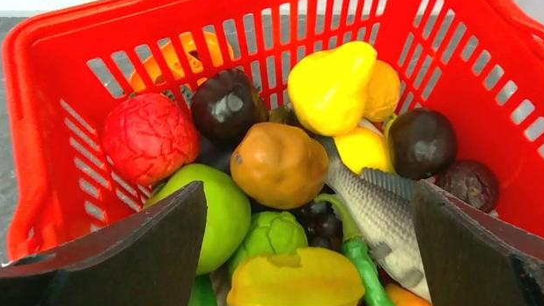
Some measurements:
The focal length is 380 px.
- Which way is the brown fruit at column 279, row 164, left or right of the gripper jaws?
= left
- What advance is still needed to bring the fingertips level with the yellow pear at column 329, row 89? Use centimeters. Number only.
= 15.0
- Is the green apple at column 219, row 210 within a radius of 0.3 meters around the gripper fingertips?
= Yes
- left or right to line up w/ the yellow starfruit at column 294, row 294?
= left
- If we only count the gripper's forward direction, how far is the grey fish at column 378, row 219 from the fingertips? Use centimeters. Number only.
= 6.8
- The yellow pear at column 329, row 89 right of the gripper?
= Yes
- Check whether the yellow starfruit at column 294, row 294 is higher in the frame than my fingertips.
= No
